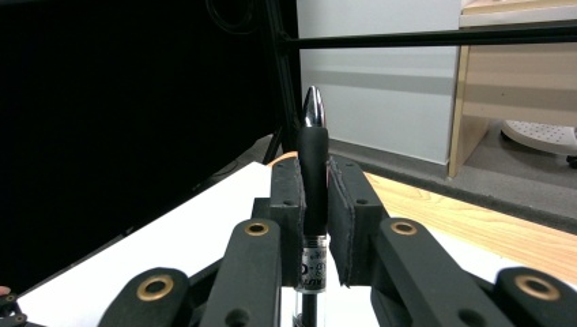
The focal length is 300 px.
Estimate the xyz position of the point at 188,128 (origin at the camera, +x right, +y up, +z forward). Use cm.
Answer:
(-34.5, 11.9, 102.4)

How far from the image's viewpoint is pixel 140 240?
16.45 inches

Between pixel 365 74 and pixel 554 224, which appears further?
pixel 365 74

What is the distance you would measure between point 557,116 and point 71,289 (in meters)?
1.47

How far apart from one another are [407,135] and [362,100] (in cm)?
27.9

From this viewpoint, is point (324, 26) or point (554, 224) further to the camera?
point (324, 26)

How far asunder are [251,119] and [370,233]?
1.22 metres

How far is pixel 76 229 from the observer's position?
81.1 cm

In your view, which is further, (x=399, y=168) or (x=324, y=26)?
(x=399, y=168)

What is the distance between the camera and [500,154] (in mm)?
1501

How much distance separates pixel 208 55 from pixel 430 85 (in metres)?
0.92

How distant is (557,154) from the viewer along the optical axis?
1414mm

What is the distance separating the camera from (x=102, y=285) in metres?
0.36

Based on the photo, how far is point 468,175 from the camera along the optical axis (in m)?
1.41

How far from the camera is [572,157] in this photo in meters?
1.33

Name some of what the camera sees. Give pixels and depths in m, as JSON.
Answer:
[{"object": "black pen", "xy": [313, 198], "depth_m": 0.096}]

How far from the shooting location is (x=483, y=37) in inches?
31.15

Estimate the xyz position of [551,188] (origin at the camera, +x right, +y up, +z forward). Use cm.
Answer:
(110.8, -10.7, 123.3)
